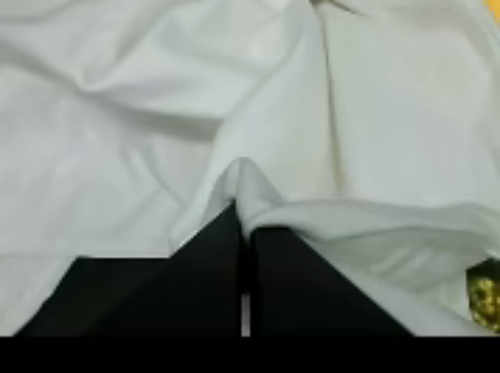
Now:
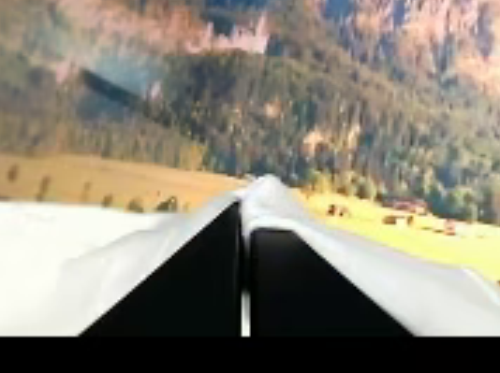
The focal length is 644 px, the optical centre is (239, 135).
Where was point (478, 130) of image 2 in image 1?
out of view
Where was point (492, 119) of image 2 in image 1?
out of view
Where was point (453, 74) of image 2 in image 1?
out of view
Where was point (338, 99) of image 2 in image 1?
out of view
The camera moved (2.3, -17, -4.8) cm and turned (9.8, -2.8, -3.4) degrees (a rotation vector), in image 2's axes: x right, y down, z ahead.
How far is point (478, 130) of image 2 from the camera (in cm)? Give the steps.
Same point in image 1: out of view, so can't triangulate
Depth by eye ≈ 38.9 cm
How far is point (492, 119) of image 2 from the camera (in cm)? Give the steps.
Same point in image 1: out of view, so can't triangulate
Depth by eye ≈ 38.7 cm
